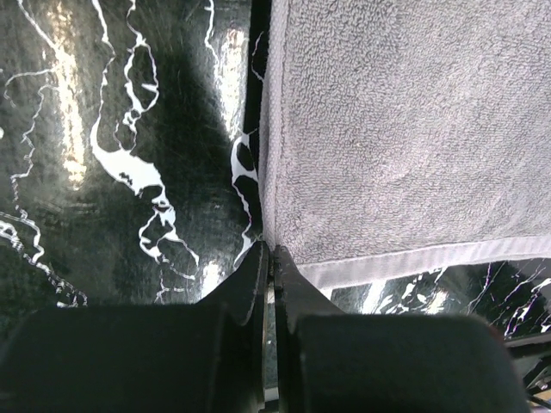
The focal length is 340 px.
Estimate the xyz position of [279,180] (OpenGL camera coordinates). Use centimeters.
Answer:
(0.1, 1.4, -15.6)

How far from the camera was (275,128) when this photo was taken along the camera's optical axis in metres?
0.141

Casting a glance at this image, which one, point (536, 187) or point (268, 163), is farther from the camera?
point (536, 187)

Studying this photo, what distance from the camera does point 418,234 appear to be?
20.1 cm

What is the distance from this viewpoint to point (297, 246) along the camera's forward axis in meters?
0.176

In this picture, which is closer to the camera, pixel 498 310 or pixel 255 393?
pixel 255 393

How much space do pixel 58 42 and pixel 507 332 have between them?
418 mm

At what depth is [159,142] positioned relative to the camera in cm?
13.5

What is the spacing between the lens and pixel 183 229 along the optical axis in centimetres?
15.9

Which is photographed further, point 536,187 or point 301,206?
point 536,187

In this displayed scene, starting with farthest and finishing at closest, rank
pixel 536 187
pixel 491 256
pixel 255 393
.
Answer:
pixel 491 256 → pixel 536 187 → pixel 255 393

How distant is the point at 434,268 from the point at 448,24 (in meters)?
0.146

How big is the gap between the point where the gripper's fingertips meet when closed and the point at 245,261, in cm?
3.4

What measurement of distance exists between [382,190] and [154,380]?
0.163m

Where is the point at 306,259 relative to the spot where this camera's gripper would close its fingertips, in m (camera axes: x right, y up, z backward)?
(0.018, -0.008, -0.034)

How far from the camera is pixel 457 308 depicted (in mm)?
278

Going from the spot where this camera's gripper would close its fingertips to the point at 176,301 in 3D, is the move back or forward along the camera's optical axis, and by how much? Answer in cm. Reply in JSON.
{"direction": "forward", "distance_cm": 3.2}

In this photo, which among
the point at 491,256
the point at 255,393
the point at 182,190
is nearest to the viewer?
the point at 255,393

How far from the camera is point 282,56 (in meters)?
0.129

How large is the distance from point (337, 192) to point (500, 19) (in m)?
0.105

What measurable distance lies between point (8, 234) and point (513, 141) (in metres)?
0.252

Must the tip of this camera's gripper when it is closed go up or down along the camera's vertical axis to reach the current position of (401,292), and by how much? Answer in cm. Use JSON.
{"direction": "down", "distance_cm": 4.1}

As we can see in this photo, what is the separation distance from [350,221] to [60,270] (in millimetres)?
143

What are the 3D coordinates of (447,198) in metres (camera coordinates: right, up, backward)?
(0.098, 0.007, -0.193)

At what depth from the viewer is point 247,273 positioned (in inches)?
4.11

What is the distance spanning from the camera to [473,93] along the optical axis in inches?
6.41

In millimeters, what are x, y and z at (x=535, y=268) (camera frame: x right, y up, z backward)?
(221, -51, -283)
